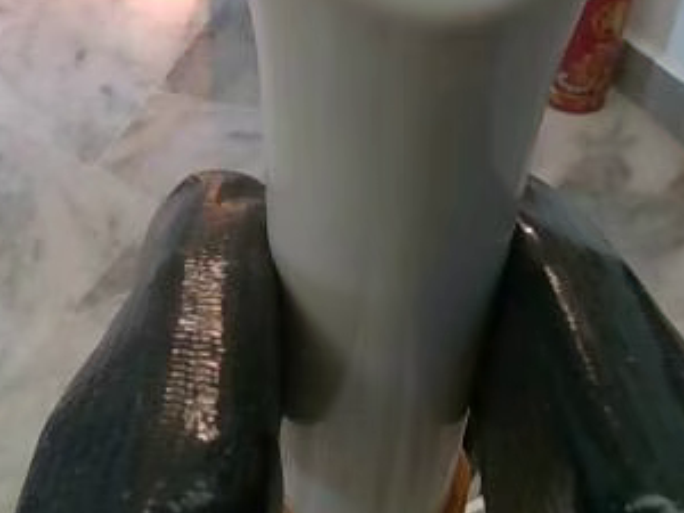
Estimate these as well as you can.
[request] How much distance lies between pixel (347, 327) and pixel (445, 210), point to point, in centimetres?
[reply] 1.5 centimetres.
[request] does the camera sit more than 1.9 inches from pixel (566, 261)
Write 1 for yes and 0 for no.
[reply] 1
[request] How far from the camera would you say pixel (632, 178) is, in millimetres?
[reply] 1262 millimetres.
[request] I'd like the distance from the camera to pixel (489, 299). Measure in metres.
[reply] 0.080 metres.
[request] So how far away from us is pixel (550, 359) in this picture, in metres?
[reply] 0.072 metres.
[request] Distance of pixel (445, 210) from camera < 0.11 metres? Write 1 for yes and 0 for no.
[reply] 1
